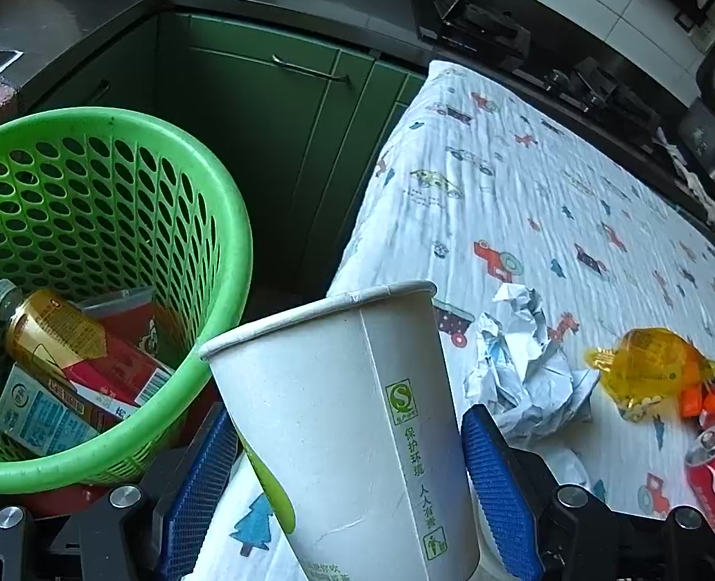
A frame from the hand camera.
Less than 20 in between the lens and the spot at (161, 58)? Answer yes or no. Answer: No.
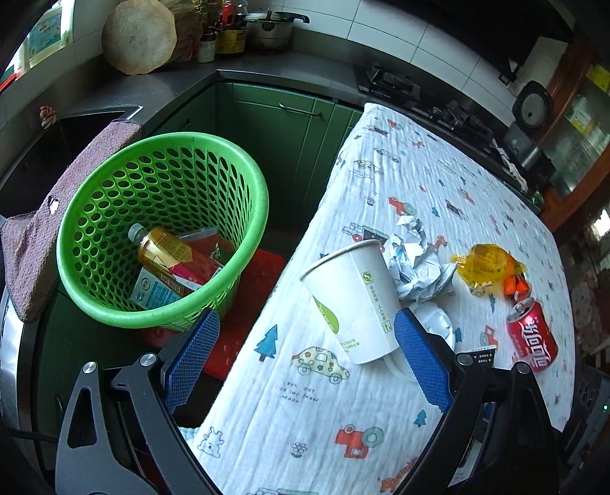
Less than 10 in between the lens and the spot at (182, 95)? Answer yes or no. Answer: No.
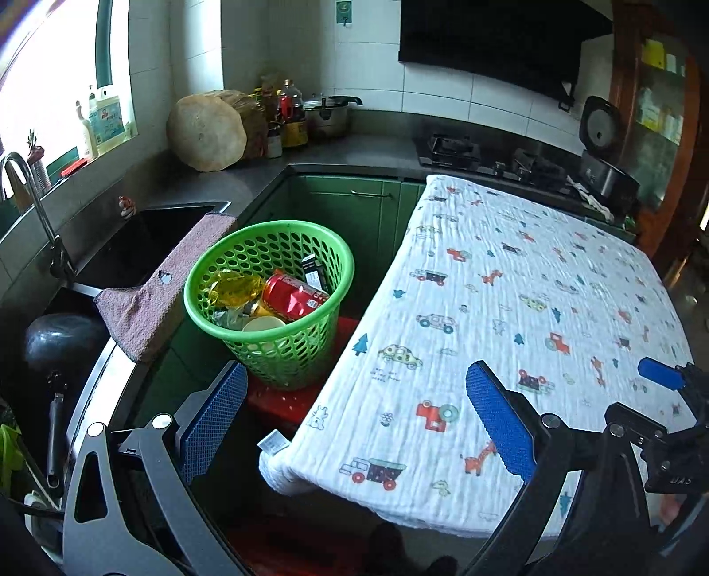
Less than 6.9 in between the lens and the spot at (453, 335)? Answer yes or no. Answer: No.
